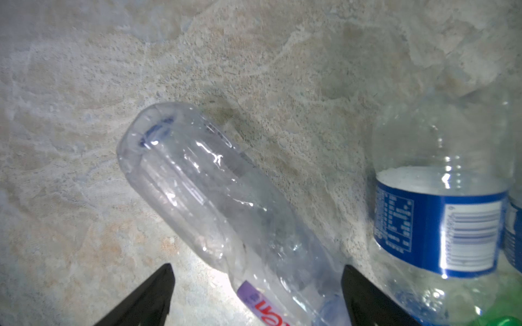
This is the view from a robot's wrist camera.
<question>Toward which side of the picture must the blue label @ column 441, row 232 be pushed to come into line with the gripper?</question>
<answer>Left</answer>
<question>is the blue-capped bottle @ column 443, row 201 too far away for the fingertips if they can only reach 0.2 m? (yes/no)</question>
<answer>No</answer>
